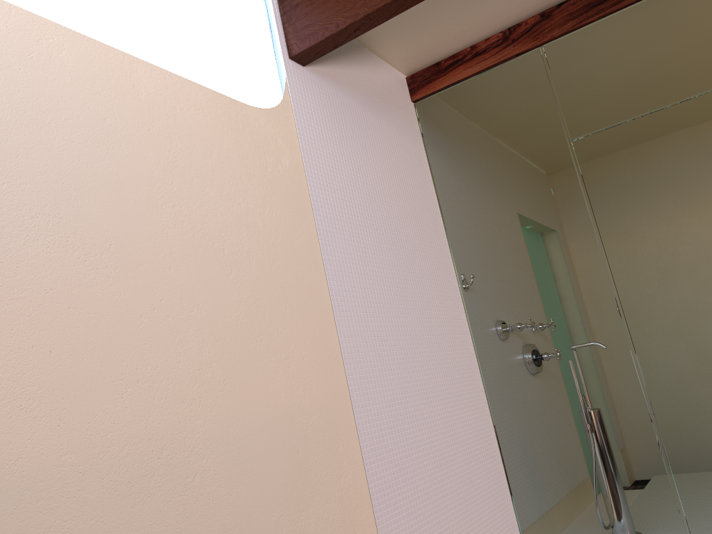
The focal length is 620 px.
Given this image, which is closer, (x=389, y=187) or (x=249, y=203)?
(x=249, y=203)

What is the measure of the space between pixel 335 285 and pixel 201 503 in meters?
0.89

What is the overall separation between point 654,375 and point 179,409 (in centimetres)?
190

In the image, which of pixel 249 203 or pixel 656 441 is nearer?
pixel 249 203

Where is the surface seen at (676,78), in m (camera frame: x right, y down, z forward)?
(1.30, -0.86, 2.49)

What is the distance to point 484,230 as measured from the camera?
2885mm

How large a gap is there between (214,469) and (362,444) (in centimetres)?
62

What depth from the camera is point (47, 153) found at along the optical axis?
132 centimetres

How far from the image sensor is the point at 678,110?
2472mm

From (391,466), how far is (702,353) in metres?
1.29

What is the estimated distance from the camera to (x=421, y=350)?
2442 mm

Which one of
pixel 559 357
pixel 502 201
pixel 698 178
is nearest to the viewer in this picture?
pixel 698 178

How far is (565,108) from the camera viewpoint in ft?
8.95

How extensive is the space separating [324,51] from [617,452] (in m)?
1.96

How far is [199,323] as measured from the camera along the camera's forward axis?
153 centimetres

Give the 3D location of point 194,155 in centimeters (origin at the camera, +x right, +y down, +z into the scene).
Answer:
(-45, -38, 170)

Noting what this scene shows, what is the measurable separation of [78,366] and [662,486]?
87.3 inches

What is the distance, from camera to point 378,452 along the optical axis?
2015 mm

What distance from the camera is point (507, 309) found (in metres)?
2.80

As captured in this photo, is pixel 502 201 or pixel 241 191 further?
pixel 502 201

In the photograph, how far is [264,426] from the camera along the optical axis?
5.33ft

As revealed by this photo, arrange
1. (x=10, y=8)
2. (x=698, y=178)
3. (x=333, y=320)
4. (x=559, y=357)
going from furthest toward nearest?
(x=559, y=357) > (x=698, y=178) > (x=333, y=320) > (x=10, y=8)

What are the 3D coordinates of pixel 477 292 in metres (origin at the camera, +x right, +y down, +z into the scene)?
(0.57, 0.00, 2.88)
